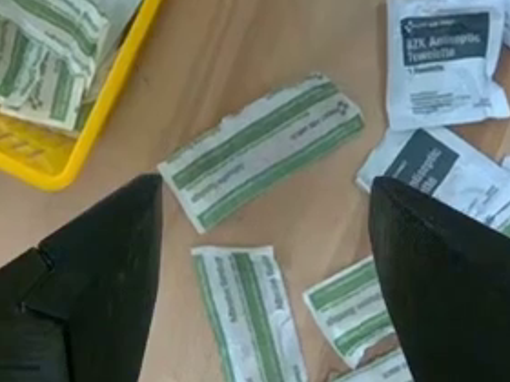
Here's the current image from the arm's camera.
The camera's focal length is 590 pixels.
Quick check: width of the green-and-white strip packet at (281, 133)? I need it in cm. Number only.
3.3
